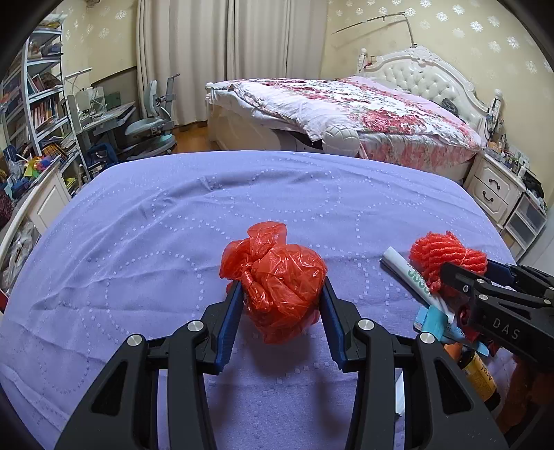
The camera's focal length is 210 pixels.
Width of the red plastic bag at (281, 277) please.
About 4.7 centimetres

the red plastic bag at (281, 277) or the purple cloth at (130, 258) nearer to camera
The red plastic bag

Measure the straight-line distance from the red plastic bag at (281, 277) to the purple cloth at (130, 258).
About 16.0 centimetres

